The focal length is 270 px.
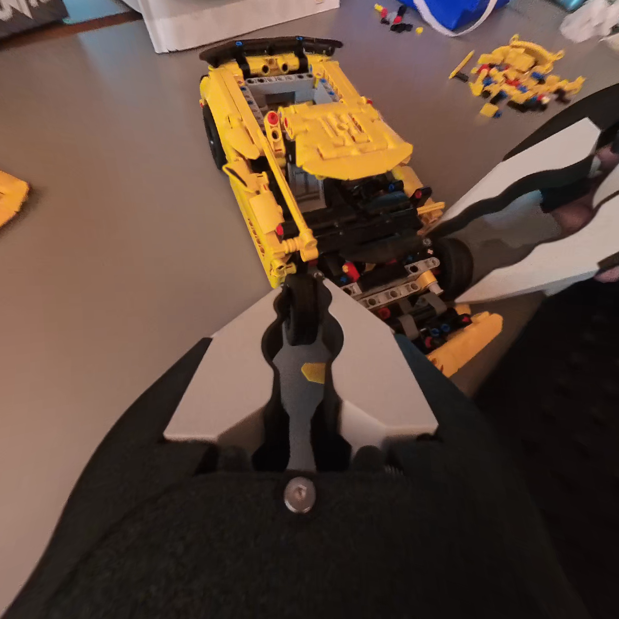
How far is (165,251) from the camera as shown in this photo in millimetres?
188

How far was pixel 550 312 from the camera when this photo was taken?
0.633 ft

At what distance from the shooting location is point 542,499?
0.137 metres

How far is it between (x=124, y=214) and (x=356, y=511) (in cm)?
23.3

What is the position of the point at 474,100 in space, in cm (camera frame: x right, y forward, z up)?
(19.5, 31.8, 24.7)

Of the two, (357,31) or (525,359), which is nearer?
(525,359)

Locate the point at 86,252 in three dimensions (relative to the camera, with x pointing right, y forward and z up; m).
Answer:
(-0.152, 0.180, 0.039)

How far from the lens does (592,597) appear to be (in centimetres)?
12.3

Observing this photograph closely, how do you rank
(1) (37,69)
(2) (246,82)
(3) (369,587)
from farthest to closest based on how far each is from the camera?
(1) (37,69), (2) (246,82), (3) (369,587)

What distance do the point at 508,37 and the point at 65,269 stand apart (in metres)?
0.633

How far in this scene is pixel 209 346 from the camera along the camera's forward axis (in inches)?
3.52

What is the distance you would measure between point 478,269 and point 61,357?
11.55 inches

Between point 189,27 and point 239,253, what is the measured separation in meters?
0.274

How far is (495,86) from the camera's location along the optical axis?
32.2 cm

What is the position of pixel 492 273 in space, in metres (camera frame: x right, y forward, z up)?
(0.106, 0.156, 0.020)

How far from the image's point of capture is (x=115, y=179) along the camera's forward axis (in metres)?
0.206

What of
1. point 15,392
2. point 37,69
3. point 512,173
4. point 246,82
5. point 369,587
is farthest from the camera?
point 37,69

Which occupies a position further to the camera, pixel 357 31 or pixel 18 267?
pixel 357 31

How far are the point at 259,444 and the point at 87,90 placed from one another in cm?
34.7

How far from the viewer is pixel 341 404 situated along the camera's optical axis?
7.1 centimetres

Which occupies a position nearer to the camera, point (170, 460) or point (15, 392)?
point (170, 460)

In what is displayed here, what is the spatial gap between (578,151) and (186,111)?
0.297 m

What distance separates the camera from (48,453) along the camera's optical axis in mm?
134
